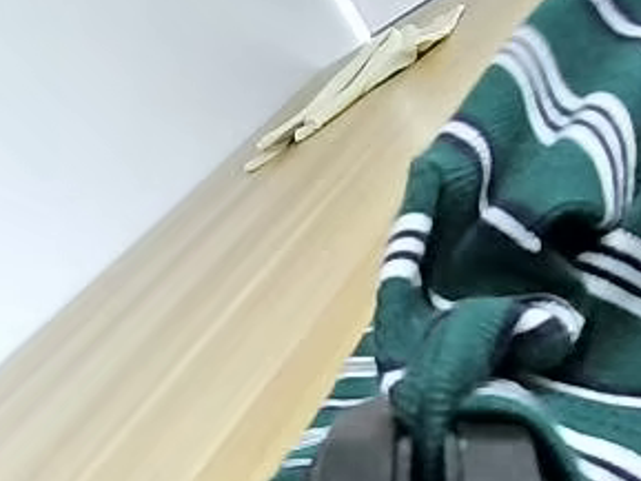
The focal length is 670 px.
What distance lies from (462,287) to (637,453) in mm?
37

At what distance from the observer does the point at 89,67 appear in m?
0.889

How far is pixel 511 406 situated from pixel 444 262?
0.035 metres

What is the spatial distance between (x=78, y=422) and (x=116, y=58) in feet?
1.786

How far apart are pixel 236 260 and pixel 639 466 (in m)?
0.548

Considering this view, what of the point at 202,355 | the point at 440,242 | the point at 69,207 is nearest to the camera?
the point at 440,242

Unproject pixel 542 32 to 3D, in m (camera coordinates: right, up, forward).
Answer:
(0.042, 0.039, 0.128)

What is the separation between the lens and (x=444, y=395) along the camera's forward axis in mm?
79

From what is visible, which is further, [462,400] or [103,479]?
[103,479]

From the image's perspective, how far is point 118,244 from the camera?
0.861 meters

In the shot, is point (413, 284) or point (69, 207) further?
point (69, 207)

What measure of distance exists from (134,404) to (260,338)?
0.350 feet

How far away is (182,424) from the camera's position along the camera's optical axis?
38.9 centimetres

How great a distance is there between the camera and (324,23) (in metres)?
1.218

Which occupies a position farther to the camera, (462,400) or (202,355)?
(202,355)

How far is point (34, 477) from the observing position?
46.1 cm

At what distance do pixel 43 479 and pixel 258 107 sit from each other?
716 mm

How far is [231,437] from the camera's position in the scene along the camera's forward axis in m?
0.343

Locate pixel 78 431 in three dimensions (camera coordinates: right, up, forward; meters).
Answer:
(-0.170, -0.137, 0.492)

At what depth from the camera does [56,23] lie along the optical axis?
873 millimetres

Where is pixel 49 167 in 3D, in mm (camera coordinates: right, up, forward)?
(-300, 78, 826)

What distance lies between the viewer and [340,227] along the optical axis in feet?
1.741

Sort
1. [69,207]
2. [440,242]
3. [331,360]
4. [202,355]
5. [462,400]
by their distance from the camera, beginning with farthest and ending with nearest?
[69,207]
[202,355]
[331,360]
[440,242]
[462,400]
